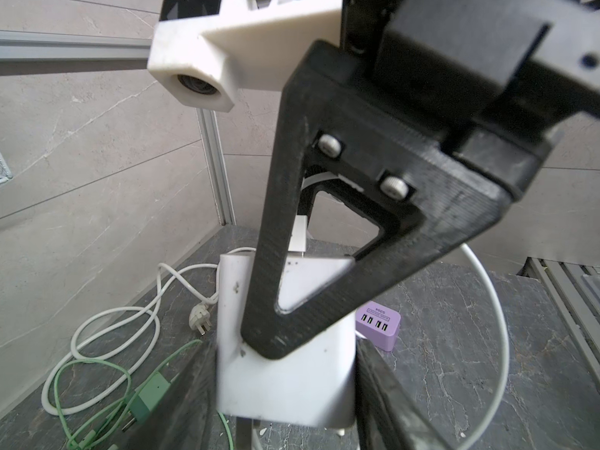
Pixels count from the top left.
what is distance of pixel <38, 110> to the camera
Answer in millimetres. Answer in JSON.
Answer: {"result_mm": 349}
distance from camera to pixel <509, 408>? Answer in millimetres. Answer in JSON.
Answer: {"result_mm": 330}
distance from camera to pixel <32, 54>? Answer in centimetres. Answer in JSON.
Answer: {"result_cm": 31.6}
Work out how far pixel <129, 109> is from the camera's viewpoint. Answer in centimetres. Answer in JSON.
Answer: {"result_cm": 47.4}
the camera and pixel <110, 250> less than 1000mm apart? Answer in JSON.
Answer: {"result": true}
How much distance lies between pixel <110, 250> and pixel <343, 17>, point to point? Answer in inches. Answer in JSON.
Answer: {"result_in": 22.3}
